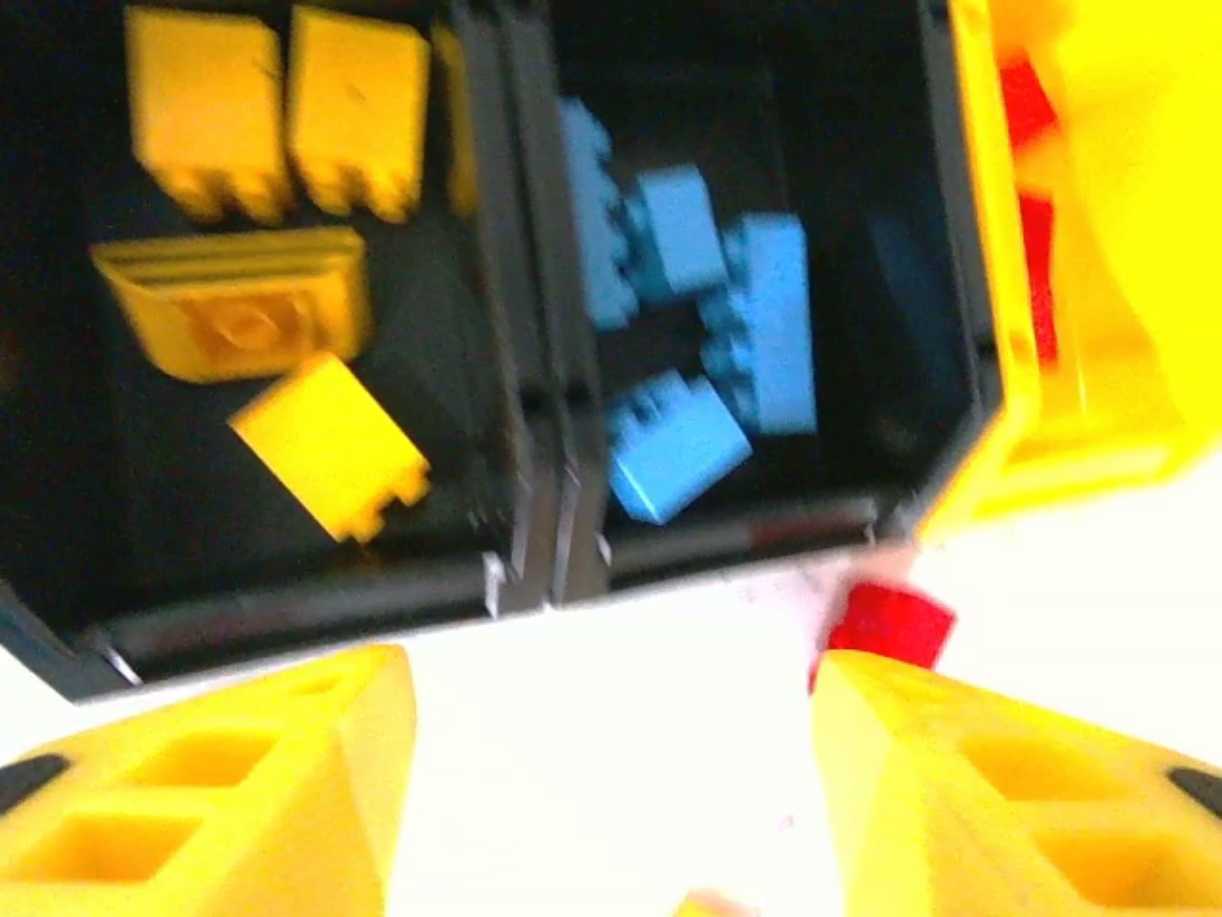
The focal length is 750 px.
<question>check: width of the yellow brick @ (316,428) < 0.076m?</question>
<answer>Yes.</answer>
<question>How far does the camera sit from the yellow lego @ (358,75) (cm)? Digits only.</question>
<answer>19.7</answer>
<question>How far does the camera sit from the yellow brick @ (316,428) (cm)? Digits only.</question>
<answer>19.4</answer>
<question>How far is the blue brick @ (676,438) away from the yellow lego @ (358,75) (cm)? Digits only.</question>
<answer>12.8</answer>
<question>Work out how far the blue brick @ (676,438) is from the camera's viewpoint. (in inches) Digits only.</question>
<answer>7.3</answer>
